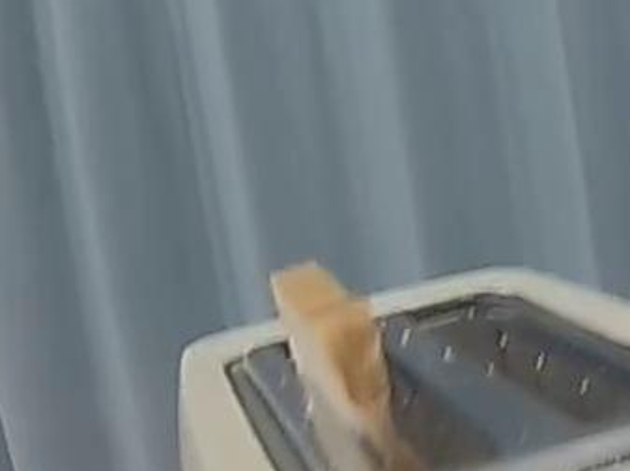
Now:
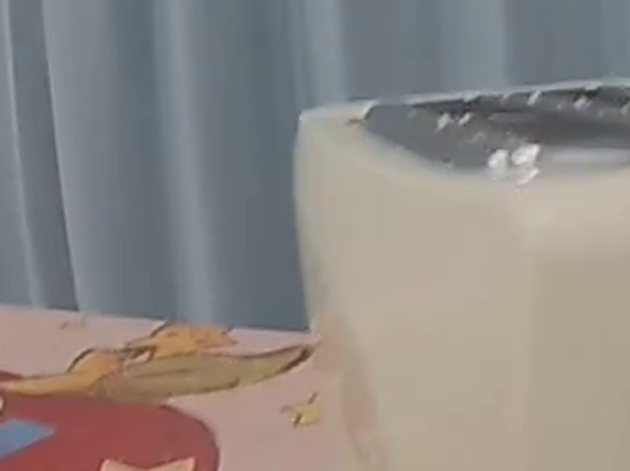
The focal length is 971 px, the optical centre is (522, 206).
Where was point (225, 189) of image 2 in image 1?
[140, 310]
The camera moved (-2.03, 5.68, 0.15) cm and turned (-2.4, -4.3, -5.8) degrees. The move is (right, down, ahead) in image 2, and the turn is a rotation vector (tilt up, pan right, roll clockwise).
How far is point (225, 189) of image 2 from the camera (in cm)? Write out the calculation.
Same point in image 1: (140, 310)
Lens distortion: too large to triangulate
Depth by eye ≈ 119.1 cm
